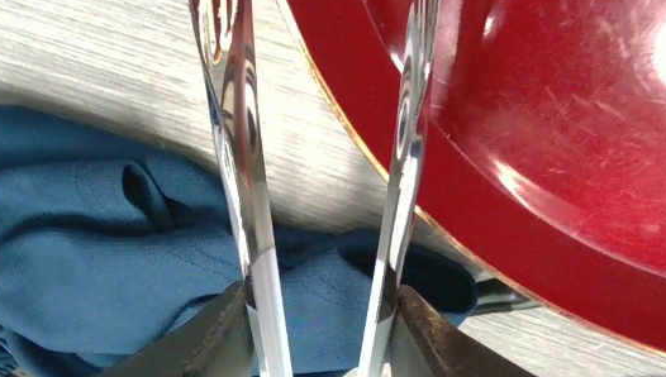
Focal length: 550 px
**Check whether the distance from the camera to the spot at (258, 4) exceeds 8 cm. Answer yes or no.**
yes

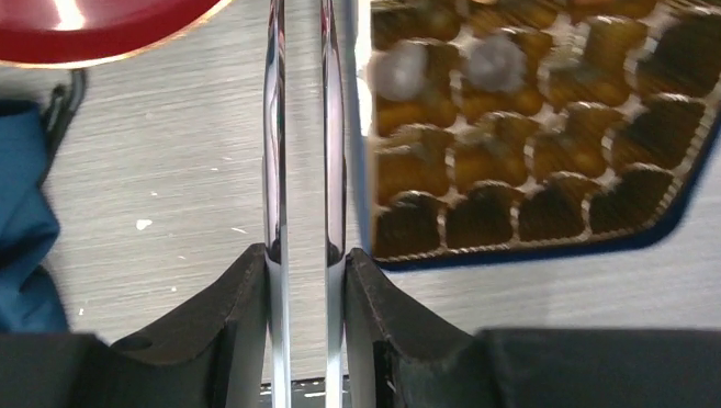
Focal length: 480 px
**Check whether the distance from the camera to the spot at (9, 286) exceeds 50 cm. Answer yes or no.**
no

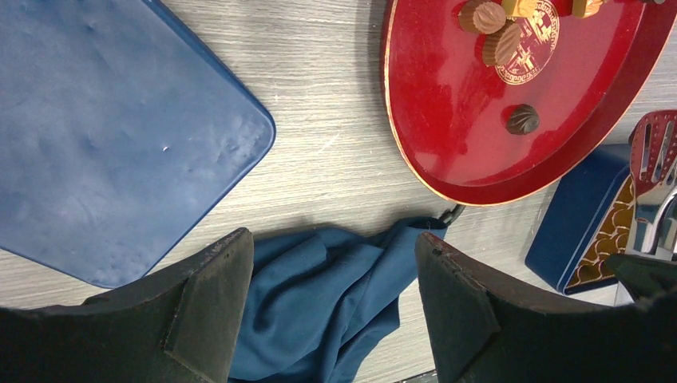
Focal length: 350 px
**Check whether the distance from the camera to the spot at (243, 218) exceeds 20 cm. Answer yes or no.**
yes

